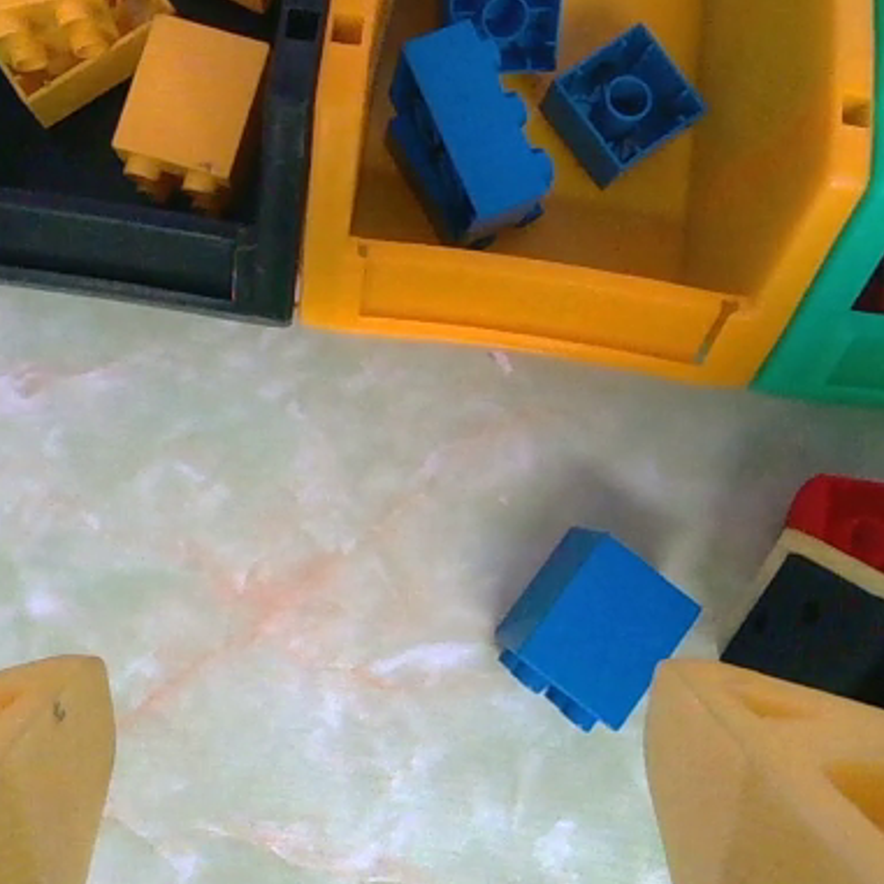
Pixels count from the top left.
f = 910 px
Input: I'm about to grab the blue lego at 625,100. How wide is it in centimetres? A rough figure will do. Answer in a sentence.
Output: The estimated width of the blue lego at 625,100 is 4 centimetres.
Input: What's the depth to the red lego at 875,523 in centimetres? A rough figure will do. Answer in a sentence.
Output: Along the camera's viewing axis, the red lego at 875,523 is 25 centimetres out.
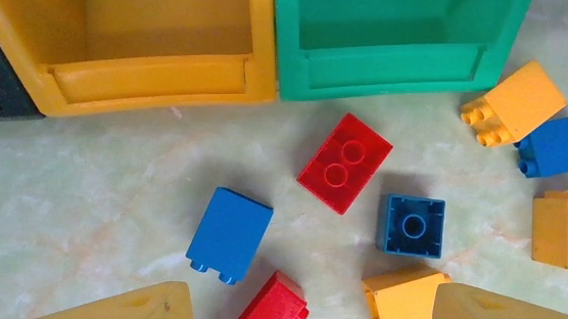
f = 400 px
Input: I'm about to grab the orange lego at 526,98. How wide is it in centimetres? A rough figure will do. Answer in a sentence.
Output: The estimated width of the orange lego at 526,98 is 3 centimetres.
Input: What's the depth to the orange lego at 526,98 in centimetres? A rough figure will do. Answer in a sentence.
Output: Along the camera's viewing axis, the orange lego at 526,98 is 22 centimetres out.
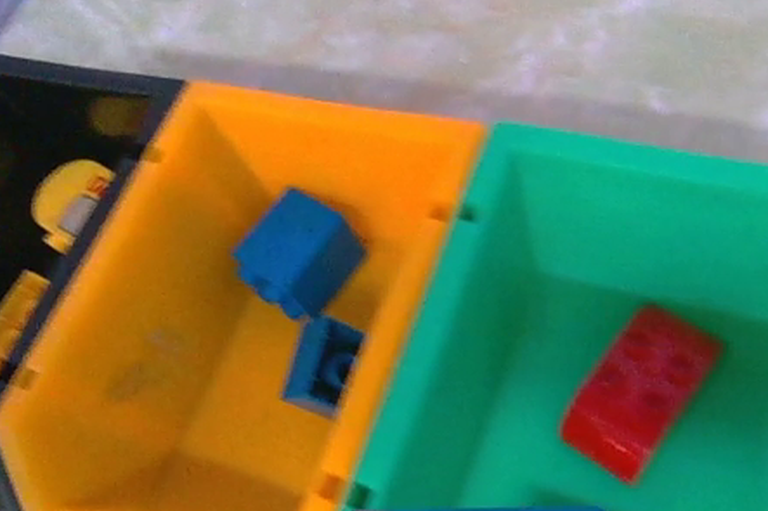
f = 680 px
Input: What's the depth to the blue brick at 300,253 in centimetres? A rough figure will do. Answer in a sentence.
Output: Along the camera's viewing axis, the blue brick at 300,253 is 27 centimetres out.
